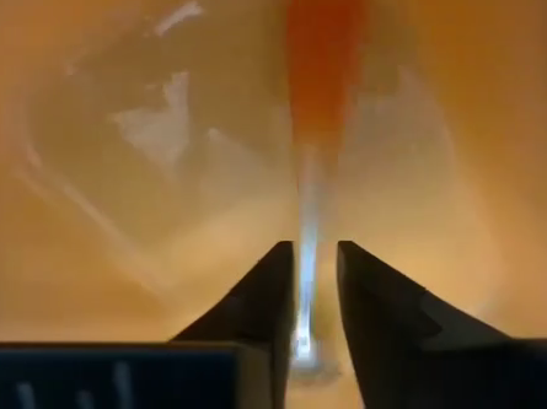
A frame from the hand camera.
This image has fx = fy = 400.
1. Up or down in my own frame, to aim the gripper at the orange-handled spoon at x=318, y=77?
Go up.
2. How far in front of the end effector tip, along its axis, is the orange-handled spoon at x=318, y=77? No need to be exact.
About 2 cm, forward only.
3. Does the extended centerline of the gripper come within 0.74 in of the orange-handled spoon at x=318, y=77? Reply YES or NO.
NO.
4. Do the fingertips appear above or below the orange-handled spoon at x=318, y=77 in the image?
The fingertips appear below the orange-handled spoon at x=318, y=77 in the image.
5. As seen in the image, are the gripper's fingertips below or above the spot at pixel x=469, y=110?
In the image, the gripper's fingertips are below the spot at pixel x=469, y=110.
